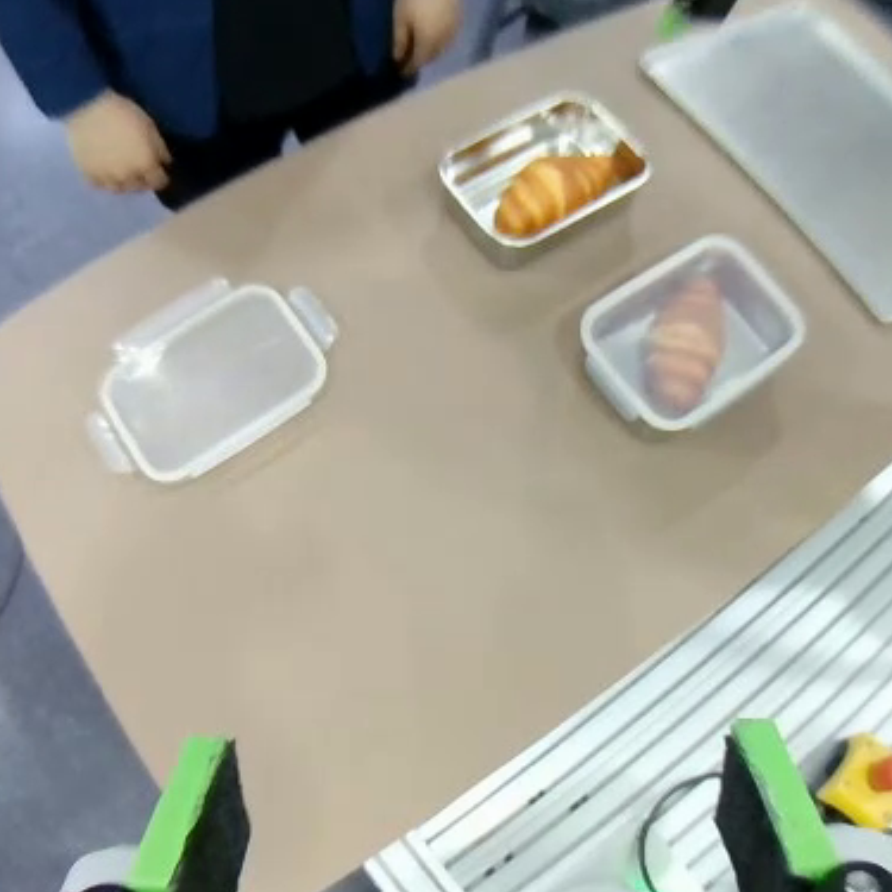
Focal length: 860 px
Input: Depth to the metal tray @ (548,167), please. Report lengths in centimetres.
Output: 77.1 centimetres.
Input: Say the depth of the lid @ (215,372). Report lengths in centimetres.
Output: 73.2 centimetres.
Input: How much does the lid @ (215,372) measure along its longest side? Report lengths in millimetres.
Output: 226 millimetres.
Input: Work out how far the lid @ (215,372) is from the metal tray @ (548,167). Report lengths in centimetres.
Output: 36.2 centimetres.
